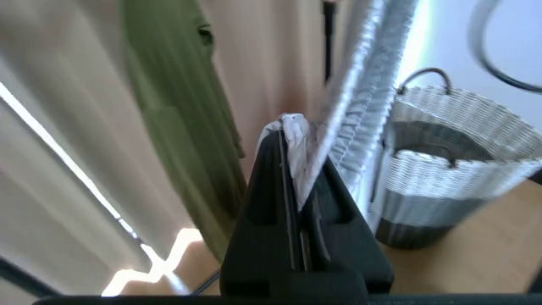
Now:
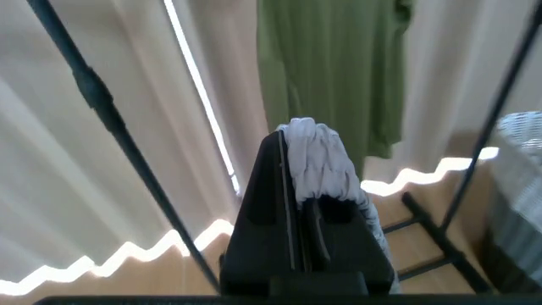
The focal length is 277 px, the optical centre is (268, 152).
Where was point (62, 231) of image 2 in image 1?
out of view
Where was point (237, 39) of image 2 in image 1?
[76, 79]
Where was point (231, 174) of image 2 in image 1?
[118, 218]
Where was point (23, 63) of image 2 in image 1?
out of view
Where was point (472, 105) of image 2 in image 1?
[319, 96]
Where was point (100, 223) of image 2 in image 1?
out of view
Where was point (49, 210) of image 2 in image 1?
out of view
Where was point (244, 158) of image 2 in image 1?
[125, 196]
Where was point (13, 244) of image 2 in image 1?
out of view
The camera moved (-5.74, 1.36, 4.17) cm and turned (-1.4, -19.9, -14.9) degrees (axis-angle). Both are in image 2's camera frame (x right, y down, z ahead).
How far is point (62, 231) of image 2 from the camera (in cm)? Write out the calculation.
Same point in image 1: out of view, so can't triangulate
Depth ≈ 82.8 cm
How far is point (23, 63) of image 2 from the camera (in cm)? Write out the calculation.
Same point in image 1: out of view, so can't triangulate
Depth ≈ 50.8 cm
